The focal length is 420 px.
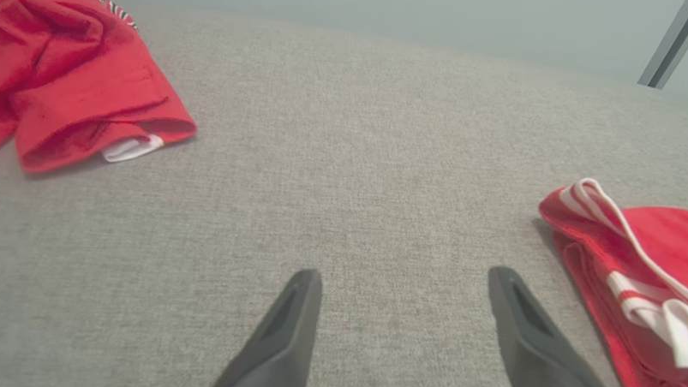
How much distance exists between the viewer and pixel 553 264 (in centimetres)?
17.6

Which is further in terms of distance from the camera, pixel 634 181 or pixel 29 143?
pixel 634 181

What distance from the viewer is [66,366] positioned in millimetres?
134

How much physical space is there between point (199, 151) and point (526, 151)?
177mm

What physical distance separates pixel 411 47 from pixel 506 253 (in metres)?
0.235

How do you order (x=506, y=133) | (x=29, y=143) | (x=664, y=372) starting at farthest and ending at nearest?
(x=506, y=133) > (x=29, y=143) > (x=664, y=372)

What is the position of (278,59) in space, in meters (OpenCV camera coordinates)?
(-0.043, -0.090, 0.303)

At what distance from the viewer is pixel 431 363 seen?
0.140 meters

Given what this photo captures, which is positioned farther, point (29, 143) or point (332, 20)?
point (332, 20)

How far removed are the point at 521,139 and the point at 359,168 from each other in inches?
4.37

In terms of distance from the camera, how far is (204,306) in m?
0.151

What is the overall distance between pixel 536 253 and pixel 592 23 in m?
0.656

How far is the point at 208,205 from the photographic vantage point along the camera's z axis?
0.185m

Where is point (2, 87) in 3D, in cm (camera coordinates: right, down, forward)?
(-14.3, -4.4, 19.9)

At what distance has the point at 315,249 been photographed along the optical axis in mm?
171

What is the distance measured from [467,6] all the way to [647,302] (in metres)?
0.609

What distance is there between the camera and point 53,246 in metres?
0.164

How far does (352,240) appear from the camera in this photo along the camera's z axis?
0.578 feet

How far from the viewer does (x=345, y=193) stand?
0.197 meters

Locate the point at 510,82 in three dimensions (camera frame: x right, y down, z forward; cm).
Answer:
(13.2, -8.9, 33.0)

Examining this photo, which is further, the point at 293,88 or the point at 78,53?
the point at 293,88

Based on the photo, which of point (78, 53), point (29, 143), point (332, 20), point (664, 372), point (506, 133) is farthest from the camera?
point (332, 20)

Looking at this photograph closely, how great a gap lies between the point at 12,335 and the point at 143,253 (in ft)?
0.144
